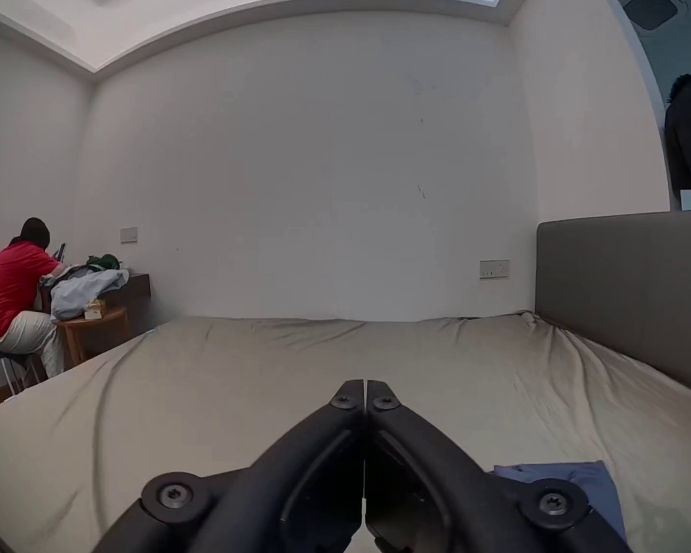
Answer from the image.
The spot at pixel (507, 132) is at a depth of 1.22 m.
The camera is separated from the spot at pixel (229, 332) by 1.22 m.
The spot at pixel (158, 234) sits deeper in the scene than the spot at pixel (369, 346), by 0.37 m.
The camera sees the spot at pixel (260, 282) at a depth of 1.42 m.
In the depth comparison of the spot at pixel (606, 260) and the spot at pixel (148, 110), the closer one is the spot at pixel (606, 260).
The vector from the spot at pixel (260, 282) to the spot at pixel (158, 234) has a length of 0.74 m.
Measured in 3D, the distance from the spot at pixel (148, 110) to the spot at pixel (229, 332) is 1.59 m.
